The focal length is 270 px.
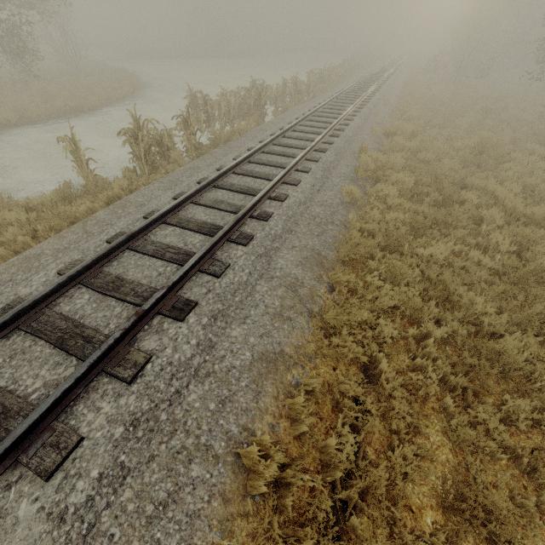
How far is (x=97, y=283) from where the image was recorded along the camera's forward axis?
4.32m

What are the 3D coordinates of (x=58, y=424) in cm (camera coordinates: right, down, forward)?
(-220, 156, 279)

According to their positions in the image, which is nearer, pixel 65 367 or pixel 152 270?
pixel 65 367

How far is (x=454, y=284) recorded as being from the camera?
4.71m

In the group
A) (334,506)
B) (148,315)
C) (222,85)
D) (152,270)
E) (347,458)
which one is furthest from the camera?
(222,85)

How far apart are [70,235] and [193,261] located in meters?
3.19

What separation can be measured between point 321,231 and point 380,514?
467cm

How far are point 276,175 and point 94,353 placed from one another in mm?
6192

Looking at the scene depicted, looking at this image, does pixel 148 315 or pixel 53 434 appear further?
pixel 148 315

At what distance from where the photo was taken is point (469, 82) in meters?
25.9

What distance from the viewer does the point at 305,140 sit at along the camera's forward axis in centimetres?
1035

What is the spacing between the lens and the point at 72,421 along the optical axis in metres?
2.88

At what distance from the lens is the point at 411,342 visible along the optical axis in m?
4.18

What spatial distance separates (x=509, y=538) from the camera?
2389mm

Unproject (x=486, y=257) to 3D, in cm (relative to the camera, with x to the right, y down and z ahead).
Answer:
(445, -31, 567)

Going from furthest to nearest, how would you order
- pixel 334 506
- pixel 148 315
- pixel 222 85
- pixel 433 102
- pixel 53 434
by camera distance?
pixel 222 85 > pixel 433 102 > pixel 148 315 > pixel 334 506 > pixel 53 434

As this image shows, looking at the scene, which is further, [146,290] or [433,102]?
[433,102]

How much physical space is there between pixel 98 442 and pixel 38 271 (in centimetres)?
362

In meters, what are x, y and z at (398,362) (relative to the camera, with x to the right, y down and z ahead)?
(1.96, 1.40, 4.24)

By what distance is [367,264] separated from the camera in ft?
17.6

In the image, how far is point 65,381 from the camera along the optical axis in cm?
295
